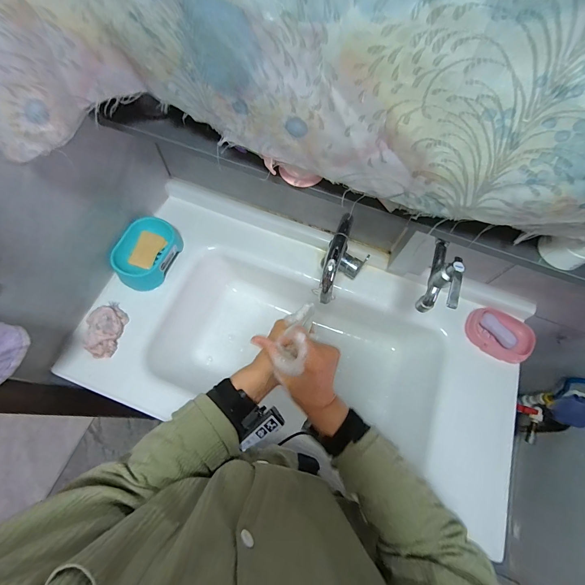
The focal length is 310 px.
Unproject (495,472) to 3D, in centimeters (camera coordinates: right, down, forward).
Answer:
(38.3, 33.9, 58.7)

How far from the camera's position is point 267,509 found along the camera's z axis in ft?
1.071

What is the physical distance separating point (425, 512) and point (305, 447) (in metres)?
0.237

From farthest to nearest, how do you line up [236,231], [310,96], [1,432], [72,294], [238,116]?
[1,432], [236,231], [72,294], [238,116], [310,96]

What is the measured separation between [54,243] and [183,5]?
447 mm

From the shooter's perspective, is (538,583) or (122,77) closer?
(122,77)

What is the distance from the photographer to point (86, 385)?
0.664 meters

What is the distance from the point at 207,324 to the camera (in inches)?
31.92

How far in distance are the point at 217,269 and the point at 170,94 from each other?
0.442m

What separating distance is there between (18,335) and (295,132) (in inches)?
18.48

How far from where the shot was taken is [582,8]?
201 mm

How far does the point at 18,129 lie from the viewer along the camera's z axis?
359mm

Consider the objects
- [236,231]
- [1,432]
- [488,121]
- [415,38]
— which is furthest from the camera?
[1,432]

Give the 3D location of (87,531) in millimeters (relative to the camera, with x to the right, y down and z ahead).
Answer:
(-174, 204, 266)

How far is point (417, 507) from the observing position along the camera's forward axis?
1.168ft

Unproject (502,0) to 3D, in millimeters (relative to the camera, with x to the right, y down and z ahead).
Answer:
(140, -195, 208)

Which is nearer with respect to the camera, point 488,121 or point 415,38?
point 415,38

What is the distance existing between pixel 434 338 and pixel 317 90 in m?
0.572

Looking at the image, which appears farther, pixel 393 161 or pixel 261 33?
pixel 393 161

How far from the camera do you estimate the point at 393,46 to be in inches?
9.90

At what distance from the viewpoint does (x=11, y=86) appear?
0.326 meters

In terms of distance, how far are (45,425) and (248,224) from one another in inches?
48.57

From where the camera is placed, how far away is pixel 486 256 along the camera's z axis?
64.1 centimetres
